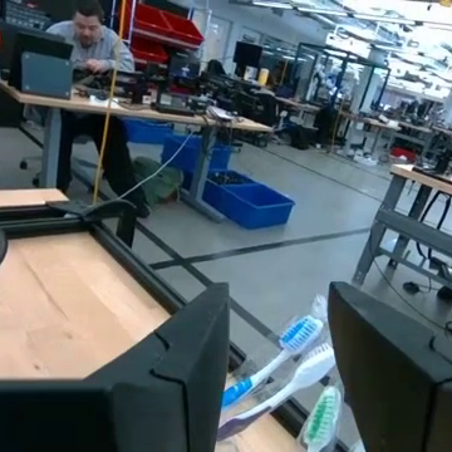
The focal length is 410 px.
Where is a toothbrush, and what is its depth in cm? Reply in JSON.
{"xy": [300, 334], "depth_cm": 26.7}
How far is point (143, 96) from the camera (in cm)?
251.4
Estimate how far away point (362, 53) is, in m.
5.428
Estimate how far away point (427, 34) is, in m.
5.052
